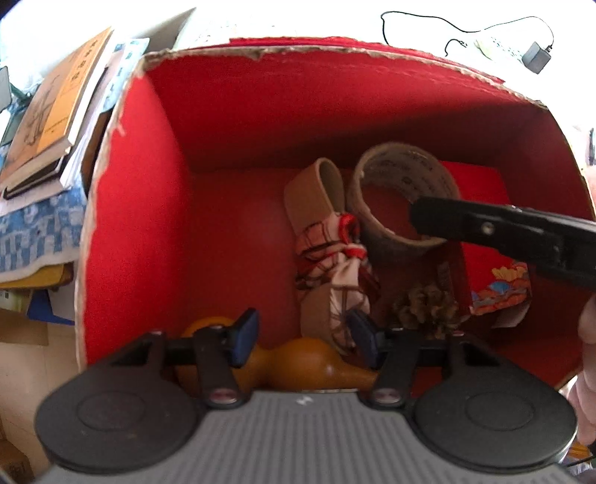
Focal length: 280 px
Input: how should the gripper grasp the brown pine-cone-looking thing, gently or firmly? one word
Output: Gently
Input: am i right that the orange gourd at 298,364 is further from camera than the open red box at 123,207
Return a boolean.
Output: true
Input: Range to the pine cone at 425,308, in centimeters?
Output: 17.7
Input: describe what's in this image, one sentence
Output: A gripper with its jaws apart reaches over an open red-lined cardboard box holding a tape roll, a smooth orange-brown gourd-shaped object, a tan piece wrapped in plaid cloth, a pine-cone-like item and a small red box, with books stacked to the left.
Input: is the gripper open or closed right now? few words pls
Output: open, jaws apart
